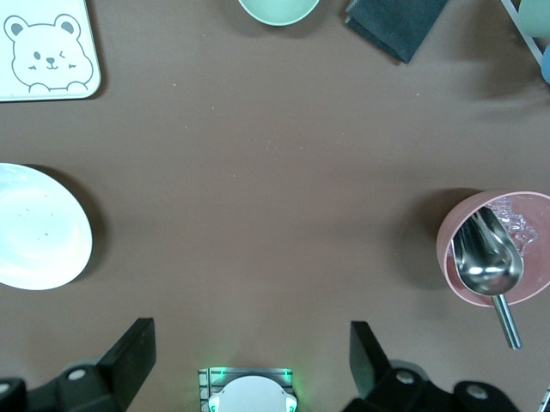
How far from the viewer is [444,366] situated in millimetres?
704

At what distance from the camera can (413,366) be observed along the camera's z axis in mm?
701

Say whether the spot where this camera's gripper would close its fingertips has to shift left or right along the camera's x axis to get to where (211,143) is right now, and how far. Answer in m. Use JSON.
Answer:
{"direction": "left", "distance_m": 0.094}

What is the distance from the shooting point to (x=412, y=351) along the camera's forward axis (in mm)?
688

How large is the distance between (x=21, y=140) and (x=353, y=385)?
0.780m

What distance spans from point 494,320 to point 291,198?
0.491 metres

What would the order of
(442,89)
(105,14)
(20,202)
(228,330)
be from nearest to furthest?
1. (105,14)
2. (442,89)
3. (20,202)
4. (228,330)

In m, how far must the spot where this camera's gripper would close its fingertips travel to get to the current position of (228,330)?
0.536

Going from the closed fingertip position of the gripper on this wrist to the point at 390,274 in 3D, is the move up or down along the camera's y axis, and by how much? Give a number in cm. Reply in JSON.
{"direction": "down", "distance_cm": 6.6}

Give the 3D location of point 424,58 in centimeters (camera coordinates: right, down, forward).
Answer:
(22.1, -22.3, 49.4)

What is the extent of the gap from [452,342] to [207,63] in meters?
0.705

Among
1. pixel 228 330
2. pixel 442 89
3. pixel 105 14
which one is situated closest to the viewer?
pixel 105 14

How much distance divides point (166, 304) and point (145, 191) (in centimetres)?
22.5

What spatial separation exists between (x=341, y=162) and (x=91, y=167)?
40.9 centimetres

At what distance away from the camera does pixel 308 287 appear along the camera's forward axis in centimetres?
62.8

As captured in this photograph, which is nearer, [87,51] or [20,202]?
[87,51]

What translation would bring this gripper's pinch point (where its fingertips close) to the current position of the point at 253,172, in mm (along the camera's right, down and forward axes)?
(-29, -118, 384)

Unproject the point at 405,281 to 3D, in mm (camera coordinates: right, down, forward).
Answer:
(243, 140, 629)

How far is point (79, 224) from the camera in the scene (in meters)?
0.548

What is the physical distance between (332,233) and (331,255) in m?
0.045

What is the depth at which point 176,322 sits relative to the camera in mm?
648

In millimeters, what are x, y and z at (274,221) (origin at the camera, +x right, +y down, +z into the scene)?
(-5, 24, 579)

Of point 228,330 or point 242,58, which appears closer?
point 242,58

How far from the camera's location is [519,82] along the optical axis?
509mm

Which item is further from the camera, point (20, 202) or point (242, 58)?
point (20, 202)

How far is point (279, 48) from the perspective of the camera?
1.591 feet

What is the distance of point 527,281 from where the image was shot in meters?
0.547
